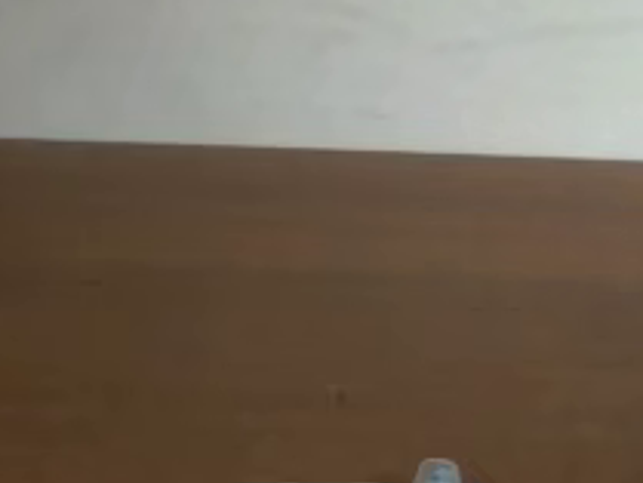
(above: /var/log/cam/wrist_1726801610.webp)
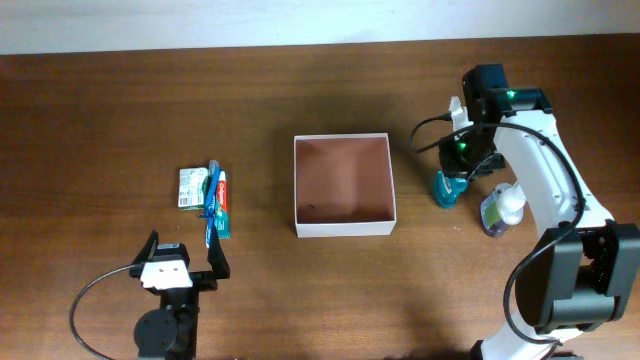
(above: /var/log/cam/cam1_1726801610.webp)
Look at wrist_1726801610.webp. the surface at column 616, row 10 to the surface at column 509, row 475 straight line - 0.322 m
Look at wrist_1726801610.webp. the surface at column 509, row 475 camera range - 0.361 m
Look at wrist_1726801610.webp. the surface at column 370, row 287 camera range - 0.485 m
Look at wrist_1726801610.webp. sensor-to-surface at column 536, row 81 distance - 0.598 m
